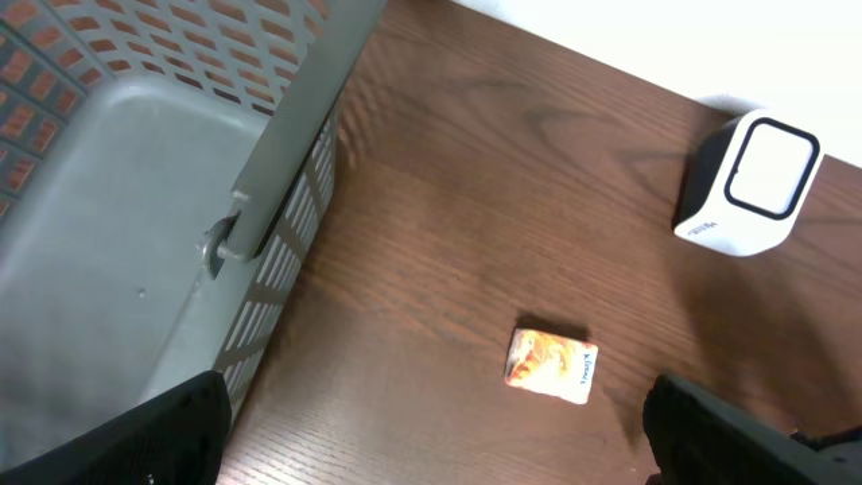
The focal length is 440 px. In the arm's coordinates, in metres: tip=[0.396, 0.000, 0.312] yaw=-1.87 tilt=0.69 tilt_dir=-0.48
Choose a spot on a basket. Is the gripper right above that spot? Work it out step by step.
Basket: at (169, 94)
Spot straight below the gripper: (382, 355)
Gap right in the image ≈ -0.209 m
Gap up in the image ≈ 0.237 m
Image right, in the arm's axes = (cos(yaw), sin(yaw)) = (cos(-1.87), sin(-1.87)) = (-0.295, -0.956)
Image up, in the arm's axes = (-sin(yaw), cos(yaw)) = (0.956, -0.295)
Move = gap right · image right + gap up · image up = -0.209 · (-0.295, -0.956) + 0.237 · (0.956, -0.295) = (0.288, 0.130) m
Goal = tip + move = (0.396, 0.000) + (0.288, 0.130) = (0.684, 0.130) m
Length of the move = √(0.288² + 0.130²) = 0.316 m
Lined up (within 0.02 m)? 0.316 ≥ 0.02, so no
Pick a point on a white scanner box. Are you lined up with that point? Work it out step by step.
White scanner box: at (752, 170)
Spot straight below the gripper: (382, 355)
Gap right in the image ≈ 0.333 m
Gap up in the image ≈ 0.170 m
Image right, in the arm's axes = (cos(yaw), sin(yaw)) = (cos(-1.87), sin(-1.87)) = (-0.295, -0.956)
Image up, in the arm's axes = (-sin(yaw), cos(yaw)) = (0.956, -0.295)
Move = gap right · image right + gap up · image up = 0.333 · (-0.295, -0.956) + 0.170 · (0.956, -0.295) = (0.064, -0.368) m
Goal = tip + move = (0.396, 0.000) + (0.064, -0.368) = (0.460, -0.368) m
Length of the move = √(0.064² + (-0.368)²) = 0.374 m
Lined up (within 0.02 m)? 0.374 ≥ 0.02, so no
